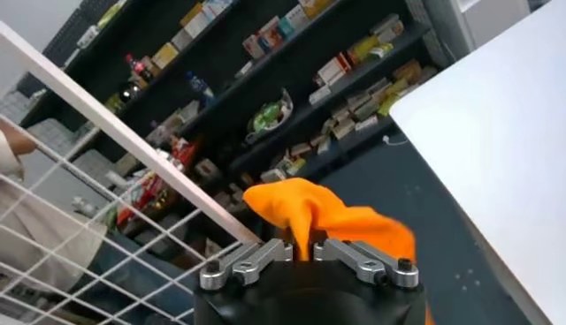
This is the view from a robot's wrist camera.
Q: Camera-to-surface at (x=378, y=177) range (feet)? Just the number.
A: 5.8
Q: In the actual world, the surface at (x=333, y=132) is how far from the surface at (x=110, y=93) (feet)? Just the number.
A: 4.8
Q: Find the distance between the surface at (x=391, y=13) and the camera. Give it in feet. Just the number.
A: 5.3
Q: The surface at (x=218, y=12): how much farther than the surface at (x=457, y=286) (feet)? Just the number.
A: 0.9
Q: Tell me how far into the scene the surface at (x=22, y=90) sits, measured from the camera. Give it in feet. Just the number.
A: 5.8
